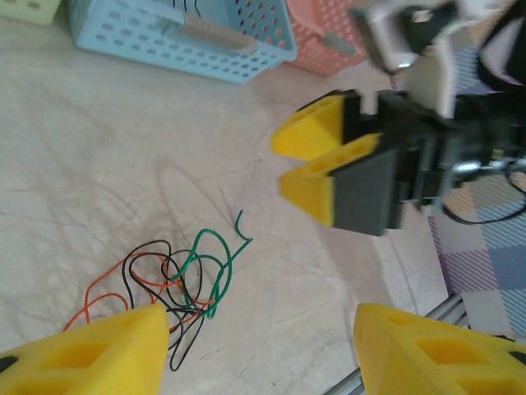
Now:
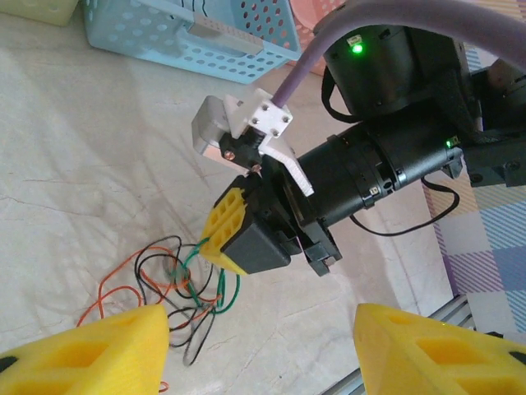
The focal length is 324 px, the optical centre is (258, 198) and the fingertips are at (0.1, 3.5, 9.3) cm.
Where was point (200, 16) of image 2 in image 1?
[192, 16]
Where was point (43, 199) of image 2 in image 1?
[25, 209]
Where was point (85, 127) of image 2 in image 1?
[70, 132]
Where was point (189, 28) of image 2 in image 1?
[179, 28]
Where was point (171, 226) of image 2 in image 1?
[162, 234]
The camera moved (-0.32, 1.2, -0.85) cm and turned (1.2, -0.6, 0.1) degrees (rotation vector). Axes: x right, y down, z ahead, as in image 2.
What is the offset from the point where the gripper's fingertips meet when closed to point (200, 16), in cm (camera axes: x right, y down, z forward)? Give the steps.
In image 1: (192, 16)
Lens distortion: small
Without the rotation = (192, 16) rotated by (-1.2, 0.6, -0.1) degrees = (196, 25)
Disparity in y = 25 - 16 = 9 px, too small to triangulate
Estimated depth ≈ 26.3 cm
Right of the camera = (x - centre x) × depth / focal length = (200 - 258) × 26.3 / 324 = -4.7 cm
Down from the camera = (y - centre y) × depth / focal length = (16 - 198) × 26.3 / 324 = -14.8 cm
From the fingertips = (right, down, depth) - fingertips = (-4.7, -14.8, 26.3) - (0.1, 3.5, 9.3) = (-4.8, -18.3, 17.0) cm
Between the fingers? no
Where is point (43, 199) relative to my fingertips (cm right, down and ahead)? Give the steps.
In image 1: (25, 209)
Lens distortion: small
Without the rotation = (25, 209) rotated by (-1.2, 0.6, -0.1) degrees = (30, 216)
Disparity in y = 216 - 199 = 17 px
Pixels from centre = 216 - 198 = 18 px
Depth = (focal length × move down - pixels from centre × move ahead) / disparity = (324 × 1.2 - 18 × (-0.85)) / 17 = (388.8 - (-15.3)) / 17 = 404.1 / 17 = 23.8 cm
Right of the camera ≈ -16.0 cm
Down from the camera ≈ 0.1 cm
From the fingertips = (right, down, depth) - fingertips = (-16.0, 0.1, 23.8) - (0.1, 3.5, 9.3) = (-16.1, -3.4, 14.5) cm
Between the fingers? no
